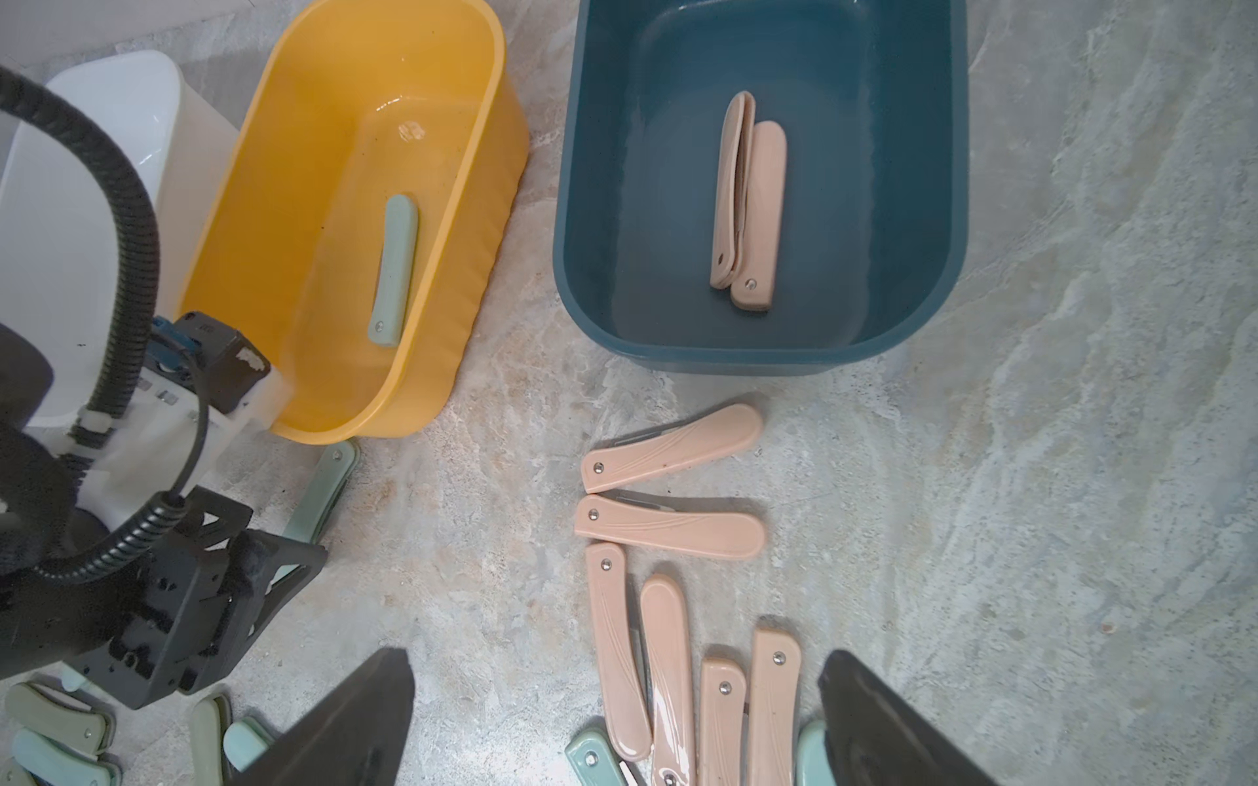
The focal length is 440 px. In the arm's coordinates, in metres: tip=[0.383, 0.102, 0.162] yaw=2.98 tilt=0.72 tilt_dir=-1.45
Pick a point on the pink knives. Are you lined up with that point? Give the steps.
Pink knives: pixel (670, 530)
Where the gripper would land, going straight down: (678, 581)
Offset right in the picture ≈ -0.004 m
Offset up in the picture ≈ 0.024 m
Picture right, in the arm's axes = (cos(yaw), sin(yaw)) = (cos(2.98), sin(2.98)) = (-0.987, 0.161)
Picture up, in the arm's axes = (-sin(yaw), cos(yaw)) = (-0.161, -0.987)
Move = offset right * picture right + offset up * picture up = -0.004 * (-0.987, 0.161) + 0.024 * (-0.161, -0.987) = (0.000, -0.024) m
Target = tip + move = (0.383, 0.102) + (0.000, -0.024) = (0.383, 0.078) m
Distance to move = sqrt(0.000^2 + (-0.024)^2) = 0.024 m
Lined up (within 0.02 m)? 0.024 >= 0.02, so no
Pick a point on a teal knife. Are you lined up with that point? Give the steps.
Teal knife: pixel (325, 485)
Where the gripper would land, going straight down: (678, 581)
Offset right in the picture ≈ -0.232 m
Offset up in the picture ≈ 0.047 m
Picture right, in the arm's axes = (cos(yaw), sin(yaw)) = (cos(2.98), sin(2.98)) = (-0.987, 0.161)
Picture up, in the arm's axes = (-sin(yaw), cos(yaw)) = (-0.161, -0.987)
Move = offset right * picture right + offset up * picture up = -0.232 * (-0.987, 0.161) + 0.047 * (-0.161, -0.987) = (0.221, -0.084) m
Target = tip + move = (0.383, 0.102) + (0.221, -0.084) = (0.604, 0.018) m
Distance to move = sqrt(0.221^2 + (-0.084)^2) = 0.236 m
Lined up (within 0.02 m)? 0.236 >= 0.02, so no
